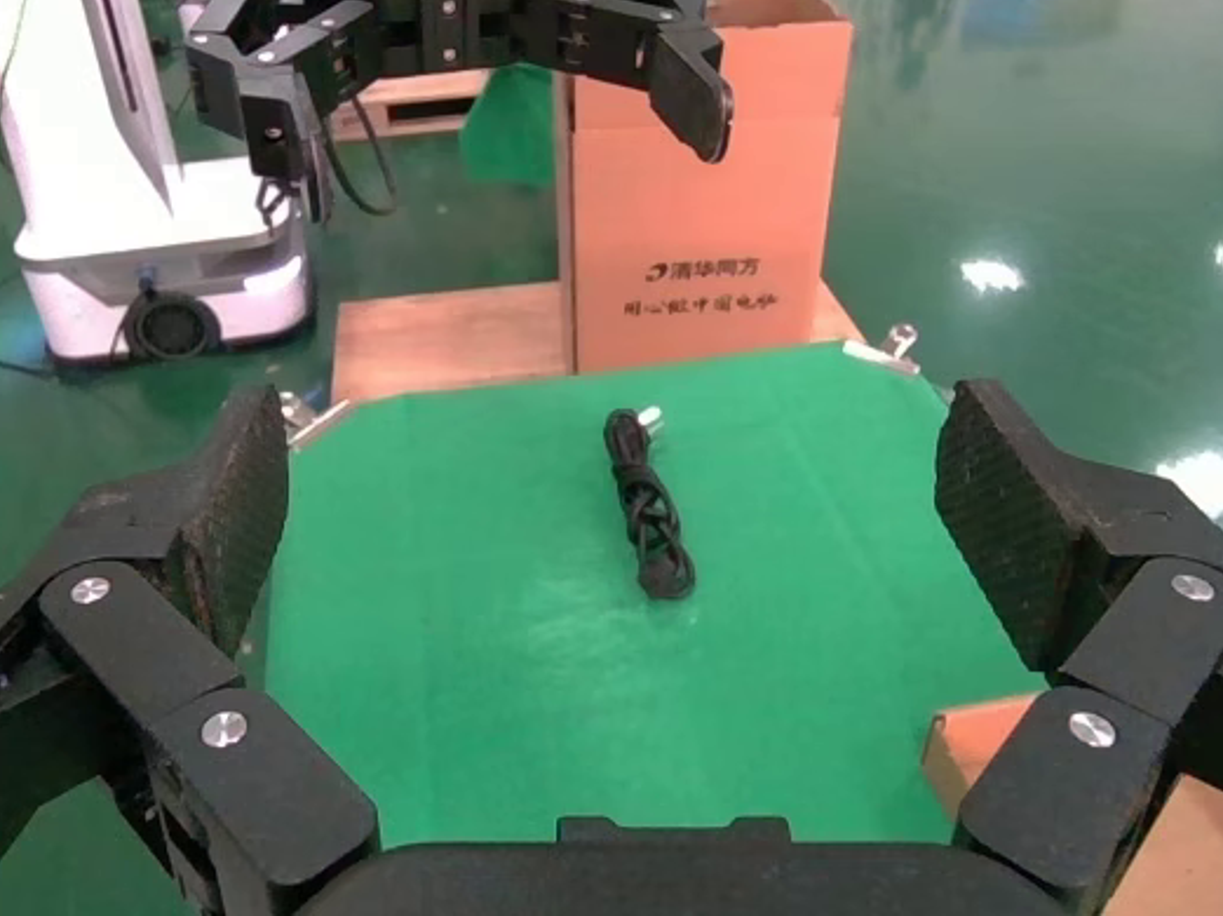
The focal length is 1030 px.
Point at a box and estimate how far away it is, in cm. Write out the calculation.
Position in the image: (688, 233)
Opposite edges: (561, 174), (833, 166)
Size in pixels = sqrt((833 - 561)^2 + (174 - 166)^2) = 272 px
True size: about 44.3 cm
Depth = focal length * true size / size in pixels = 1030 * 44.3 / 272 = 167.8 cm
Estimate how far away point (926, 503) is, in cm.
81.9
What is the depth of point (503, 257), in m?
2.81
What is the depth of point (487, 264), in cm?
278.2
